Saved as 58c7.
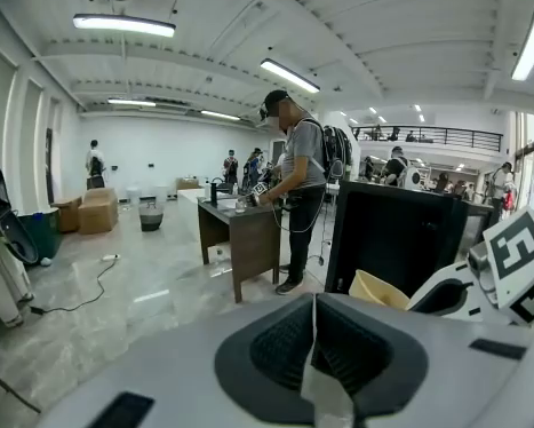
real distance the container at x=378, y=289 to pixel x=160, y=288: 1.8 metres
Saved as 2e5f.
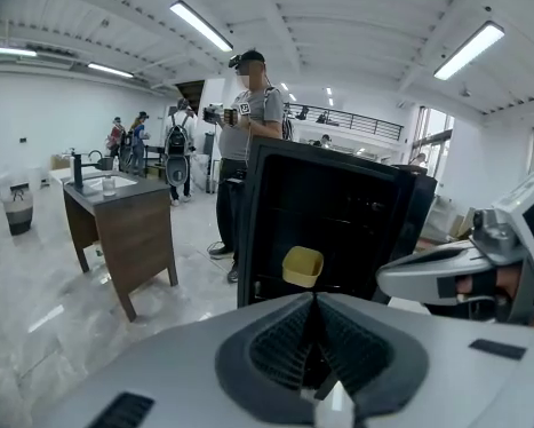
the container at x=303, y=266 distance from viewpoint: 0.6 metres
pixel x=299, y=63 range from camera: 2.5 metres
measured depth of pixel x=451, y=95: 1.6 metres
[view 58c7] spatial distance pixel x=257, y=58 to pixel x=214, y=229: 2.8 metres
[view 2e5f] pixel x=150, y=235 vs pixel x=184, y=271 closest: Pixel x=150, y=235
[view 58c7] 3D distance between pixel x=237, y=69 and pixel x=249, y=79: 0.3 metres
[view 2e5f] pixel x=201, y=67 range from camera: 3.4 metres
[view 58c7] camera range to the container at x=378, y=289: 0.3 metres
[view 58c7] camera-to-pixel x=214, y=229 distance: 1.9 metres
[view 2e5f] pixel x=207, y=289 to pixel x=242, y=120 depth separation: 0.3 metres
